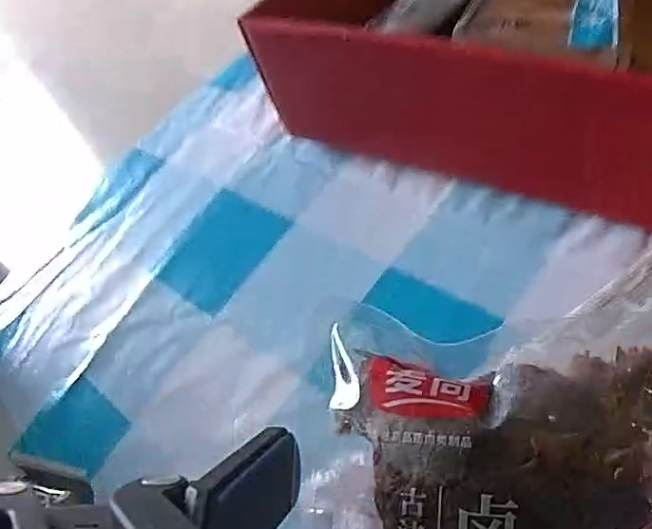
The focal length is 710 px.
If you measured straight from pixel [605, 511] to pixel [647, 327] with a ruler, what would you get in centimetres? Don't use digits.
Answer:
Ten centimetres.
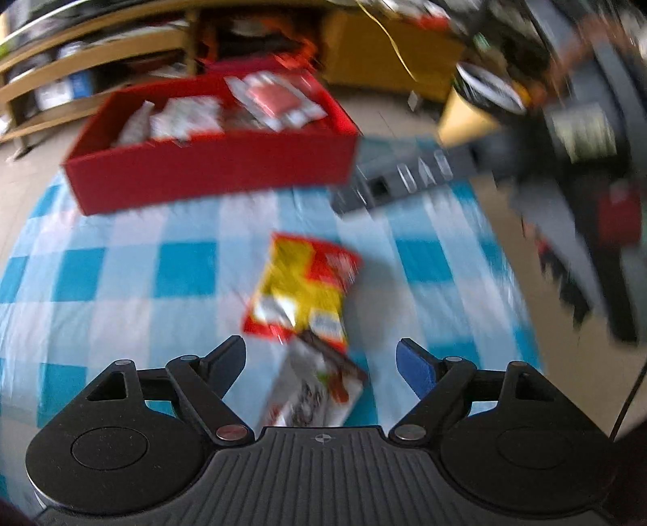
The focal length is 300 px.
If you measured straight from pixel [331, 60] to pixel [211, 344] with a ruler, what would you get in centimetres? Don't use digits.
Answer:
Eighty-four centimetres.
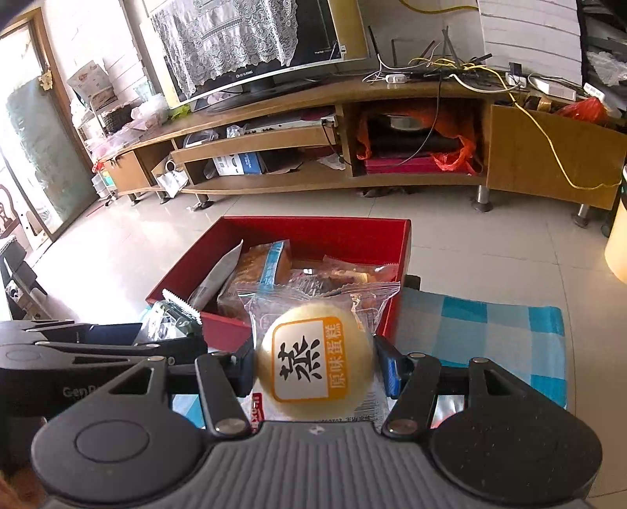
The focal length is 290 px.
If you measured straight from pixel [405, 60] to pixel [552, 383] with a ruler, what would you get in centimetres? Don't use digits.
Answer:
One hundred five centimetres.
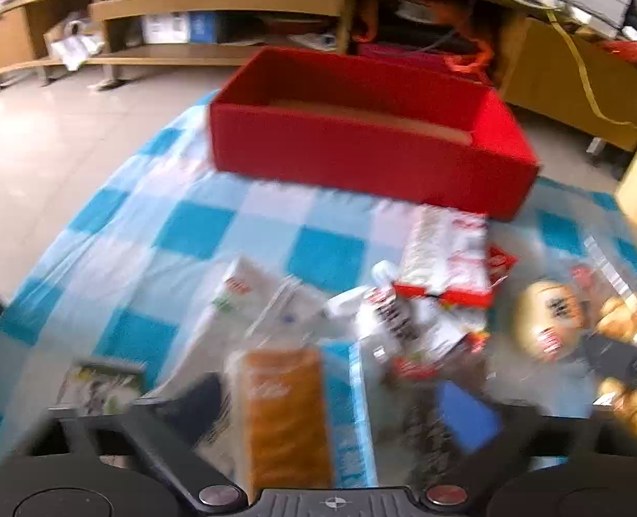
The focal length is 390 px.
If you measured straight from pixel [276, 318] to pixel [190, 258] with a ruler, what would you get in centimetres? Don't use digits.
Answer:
Nine centimetres.
